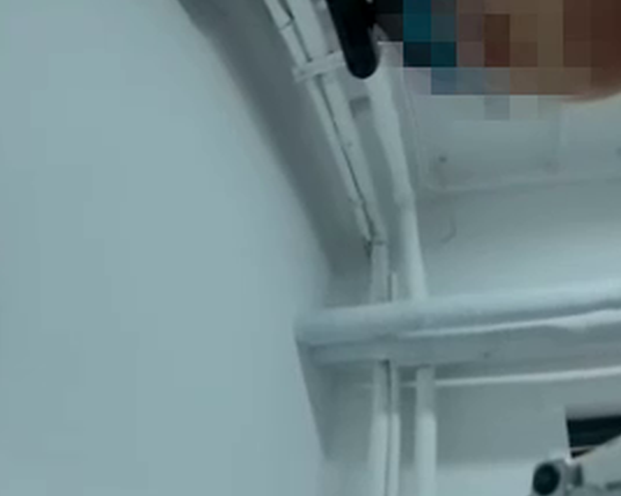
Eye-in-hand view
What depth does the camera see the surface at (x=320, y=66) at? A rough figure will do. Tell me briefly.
The camera depth at the surface at (x=320, y=66) is 1.4m.
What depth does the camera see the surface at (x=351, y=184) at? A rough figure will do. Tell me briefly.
The camera depth at the surface at (x=351, y=184) is 1.8m.
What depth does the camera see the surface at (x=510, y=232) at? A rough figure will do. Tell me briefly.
The camera depth at the surface at (x=510, y=232) is 2.1m.
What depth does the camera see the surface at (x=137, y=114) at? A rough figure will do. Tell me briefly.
The camera depth at the surface at (x=137, y=114) is 1.0m.
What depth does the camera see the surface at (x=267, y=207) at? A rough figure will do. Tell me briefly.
The camera depth at the surface at (x=267, y=207) is 1.6m.
